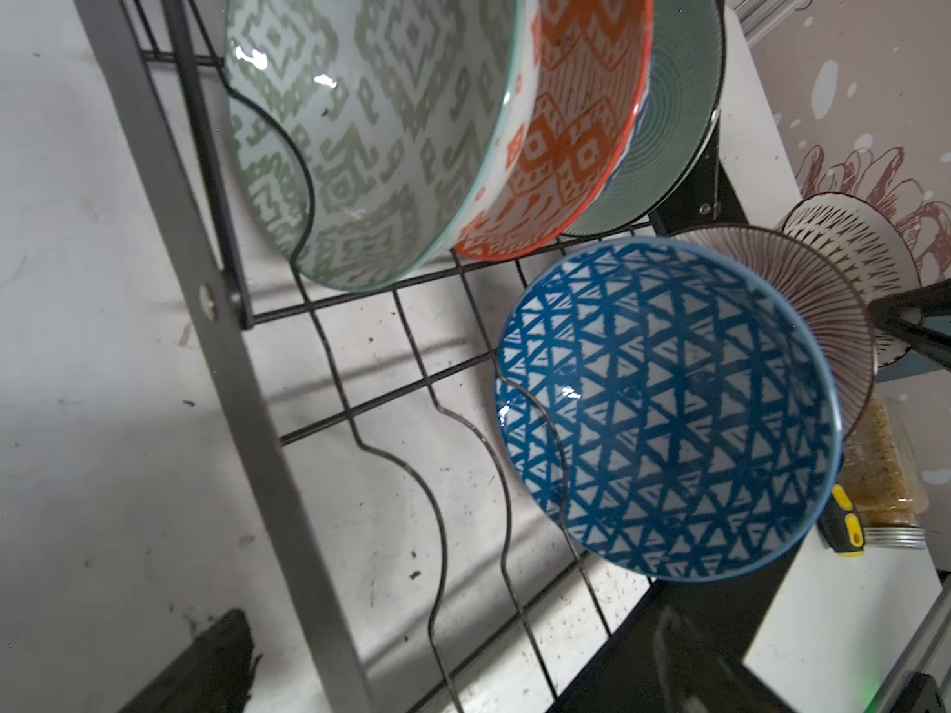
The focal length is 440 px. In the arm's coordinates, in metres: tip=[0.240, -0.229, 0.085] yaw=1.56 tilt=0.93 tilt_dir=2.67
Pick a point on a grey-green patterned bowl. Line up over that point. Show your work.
Grey-green patterned bowl: pixel (676, 122)
Going straight down, the gripper lands at: (338, 595)
Error right in the picture ≈ 0.099 m
Error up in the picture ≈ 0.171 m
Picture right, in the arm's axes = (cos(yaw), sin(yaw)) = (cos(1.56), sin(1.56)) = (0.011, 1.000)
Picture up, in the arm's axes = (-sin(yaw), cos(yaw)) = (-1.000, 0.011)
Move = error right * picture right + error up * picture up = 0.099 * (0.011, 1.000) + 0.171 * (-1.000, 0.011) = (-0.170, 0.101) m
Target = tip + move = (0.240, -0.229) + (-0.170, 0.101) = (0.070, -0.128) m
Distance to move = sqrt((-0.170)^2 + 0.101^2) = 0.198 m
Lined up before the move (within 0.02 m)? 0.198 >= 0.02, so no
